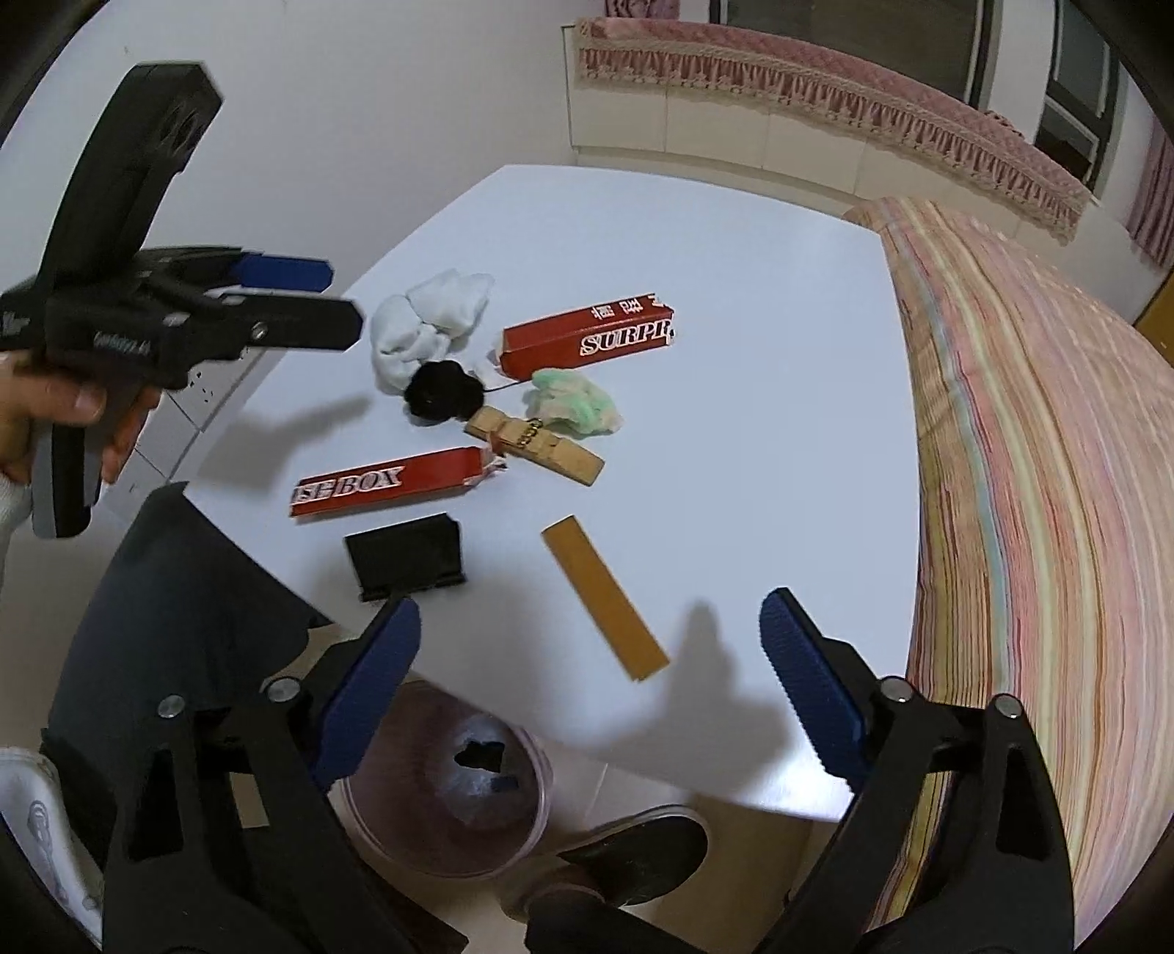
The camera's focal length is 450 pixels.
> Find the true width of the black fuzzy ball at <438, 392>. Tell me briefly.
To fit around the black fuzzy ball at <438, 392>, the fingers should spread 1.0 inches.
